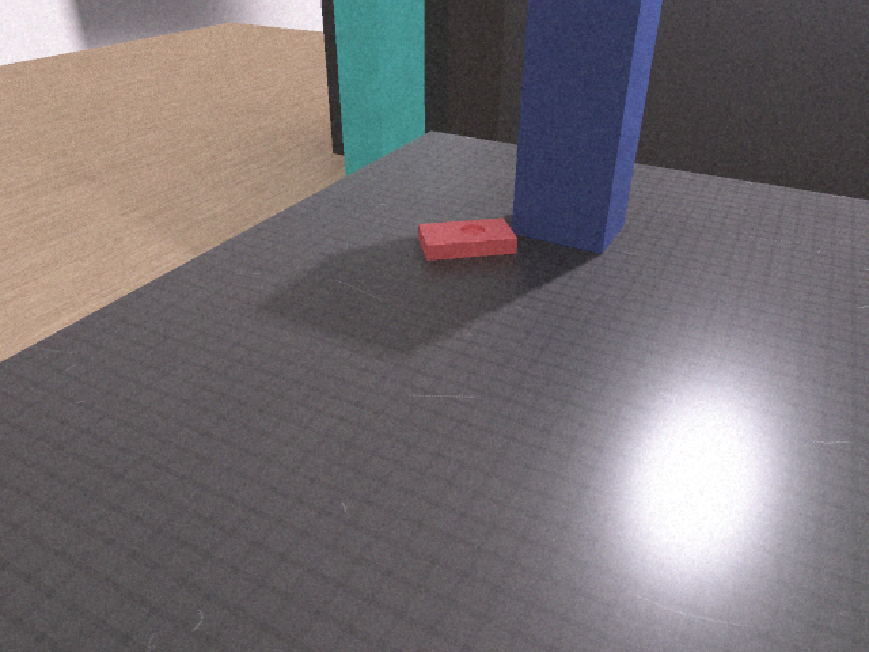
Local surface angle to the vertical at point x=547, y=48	0°
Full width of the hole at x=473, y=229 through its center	2.0 cm
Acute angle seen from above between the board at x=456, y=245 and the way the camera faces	79°
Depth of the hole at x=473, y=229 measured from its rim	0.4 cm
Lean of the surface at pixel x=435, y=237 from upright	89°
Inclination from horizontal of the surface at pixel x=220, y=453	0°
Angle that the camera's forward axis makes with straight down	58°
